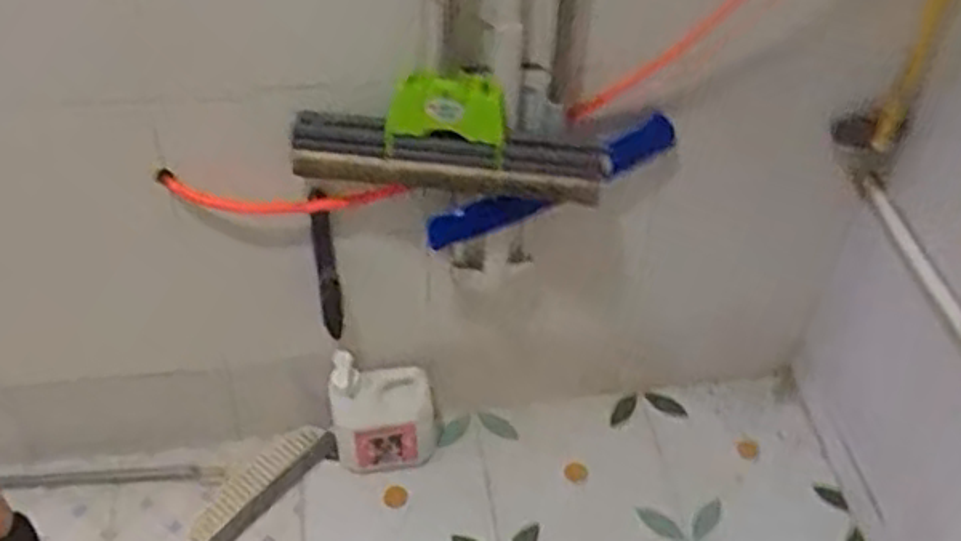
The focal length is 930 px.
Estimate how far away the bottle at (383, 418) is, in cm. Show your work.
Edges: (350, 352), (350, 470)
True size ≈ 18.5 cm
Apparent size = 470 − 352 = 118 px
Distance from the camera = focal length × true size ÷ apparent size = 930 × 18.5 ÷ 118 = 145.8 cm
